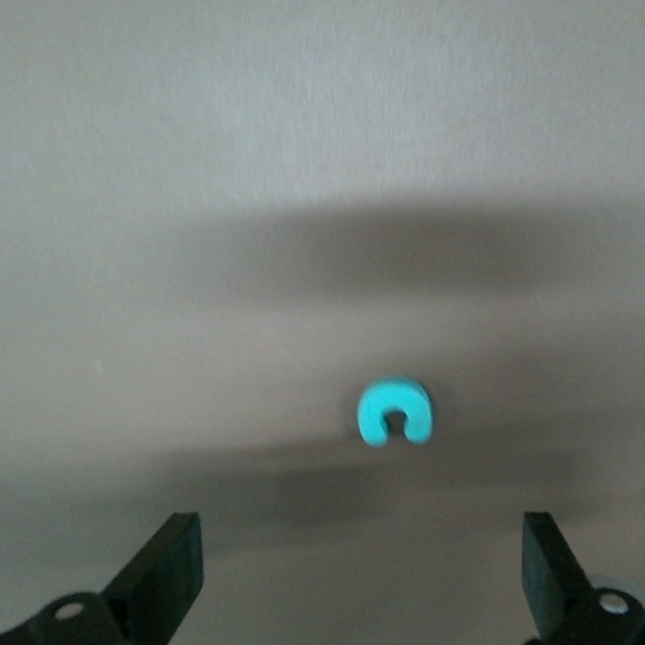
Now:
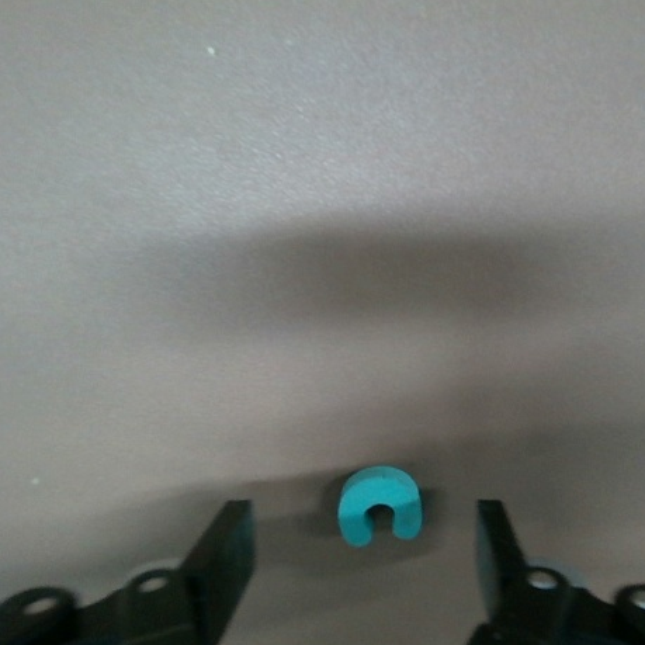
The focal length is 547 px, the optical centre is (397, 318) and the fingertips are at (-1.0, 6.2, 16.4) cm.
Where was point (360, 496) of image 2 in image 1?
[377, 401]
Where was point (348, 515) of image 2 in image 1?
[367, 418]
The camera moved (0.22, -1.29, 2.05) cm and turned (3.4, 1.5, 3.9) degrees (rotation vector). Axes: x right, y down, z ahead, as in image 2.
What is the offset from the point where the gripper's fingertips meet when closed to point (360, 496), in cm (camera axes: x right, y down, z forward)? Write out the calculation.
In image 1: (377, 401)
Lens distortion: small
With the camera's turn undone = (377, 401) rotated by (-3.4, -1.5, -3.9) degrees = (369, 436)
Parallax in y = 436 - 496 = -60 px
Pixels from centre = 436 - 318 = 118 px
Depth = (focal length · move down - pixels from centre · move ahead) / parallax = (547 · (-1.29) - 118 · 2.05) / (-60) = (-705.63 - 241.9) / (-60) = -947.53 / (-60) = 15.8 cm
Right of the camera = (x - centre x) · depth / focal length = (360 - 397) · 15.8 / 547 = -1.1 cm
Down from the camera = (y - centre y) · depth / focal length = (496 - 318) · 15.8 / 547 = 5.1 cm
Offset = (right, down, depth) - fingertips = (-1.1, 5.1, 15.8) - (-1.0, 6.2, 16.4) = (-0.1, -1.1, -0.6) cm
Between the fingers? maybe
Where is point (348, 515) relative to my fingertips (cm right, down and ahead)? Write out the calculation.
In image 1: (367, 418)
Lens distortion: small
With the camera's turn undone = (367, 418) rotated by (-3.4, -1.5, -3.9) degrees = (360, 454)
Parallax in y = 454 - 515 = -61 px
Pixels from centre = 454 - 318 = 136 px
Depth = (focal length · move down - pixels from centre · move ahead) / parallax = (547 · (-1.29) - 136 · 2.05) / (-61) = (-705.63 - 278.8) / (-61) = -984.43 / (-61) = 16.1 cm
Right of the camera = (x - centre x) · depth / focal length = (348 - 397) · 16.1 / 547 = -1.4 cm
Down from the camera = (y - centre y) · depth / focal length = (515 - 318) · 16.1 / 547 = 5.8 cm
Offset = (right, down, depth) - fingertips = (-1.4, 5.8, 16.1) - (-1.0, 6.2, 16.4) = (-0.4, -0.4, -0.3) cm
Between the fingers? yes
